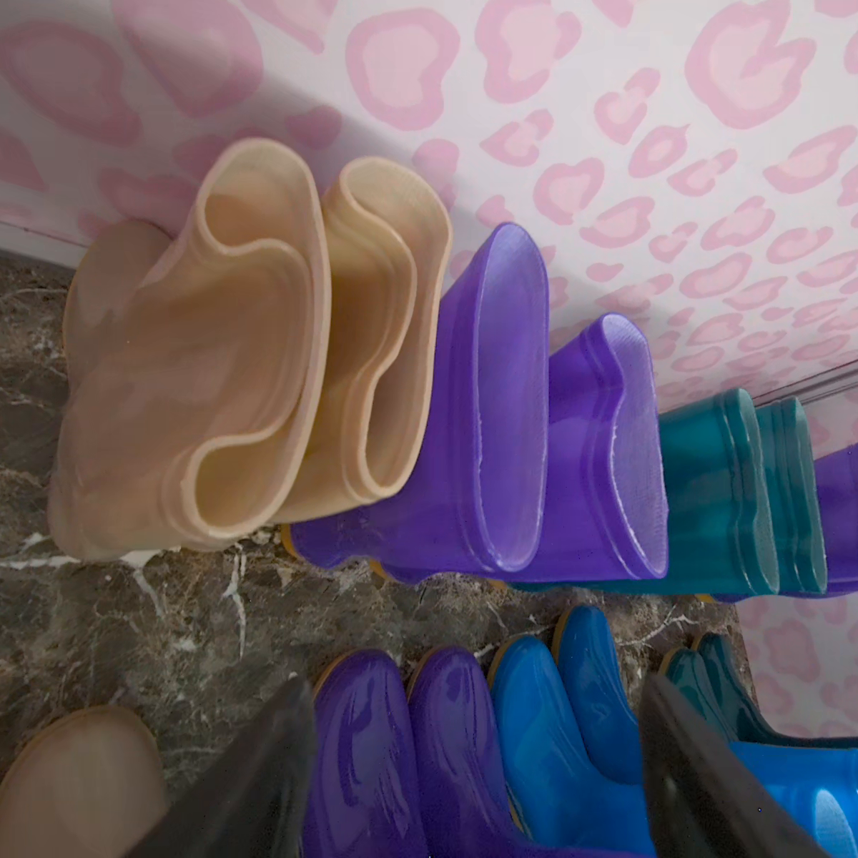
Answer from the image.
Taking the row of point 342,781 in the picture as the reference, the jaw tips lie above it.
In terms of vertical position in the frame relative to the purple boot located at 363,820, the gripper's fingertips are further up.
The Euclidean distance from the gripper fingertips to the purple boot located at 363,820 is 12.8 inches.
